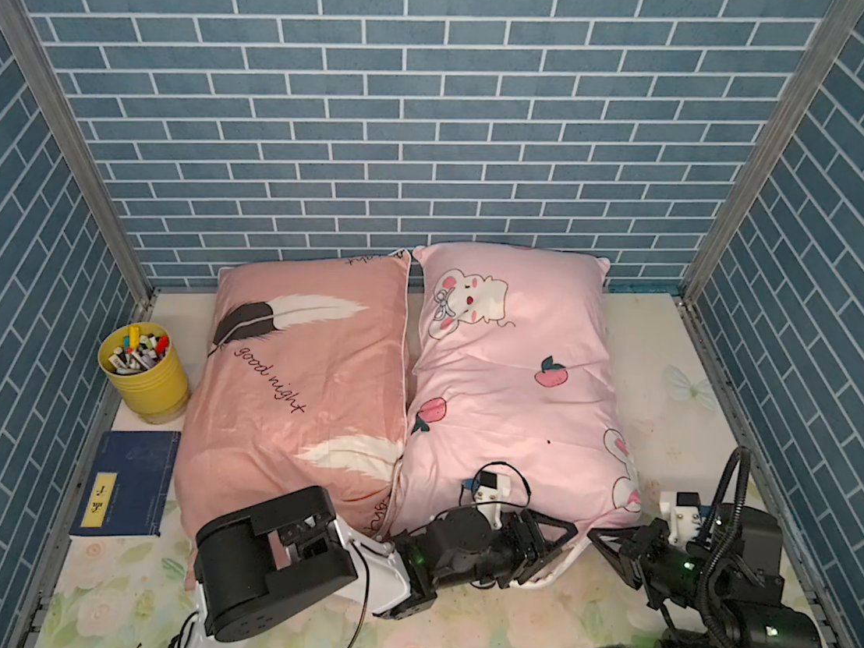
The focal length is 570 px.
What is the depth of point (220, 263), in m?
1.217
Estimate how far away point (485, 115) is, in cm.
96.9
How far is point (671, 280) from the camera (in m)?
1.260
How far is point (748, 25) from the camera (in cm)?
85.9
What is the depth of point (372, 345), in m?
1.036
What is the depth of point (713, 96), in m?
0.942
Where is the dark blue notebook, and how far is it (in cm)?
(124, 493), 92.9 cm
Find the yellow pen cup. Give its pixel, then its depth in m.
(140, 358), 0.945 m
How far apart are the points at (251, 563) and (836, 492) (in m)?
0.869
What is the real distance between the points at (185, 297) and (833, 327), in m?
1.183
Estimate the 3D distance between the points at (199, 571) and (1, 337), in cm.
53.5
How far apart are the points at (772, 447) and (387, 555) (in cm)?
77.8
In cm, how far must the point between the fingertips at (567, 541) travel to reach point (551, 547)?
7.3
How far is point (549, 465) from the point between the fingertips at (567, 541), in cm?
10.6
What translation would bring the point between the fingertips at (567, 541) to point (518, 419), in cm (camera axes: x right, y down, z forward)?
-4.8, -15.5, 9.2
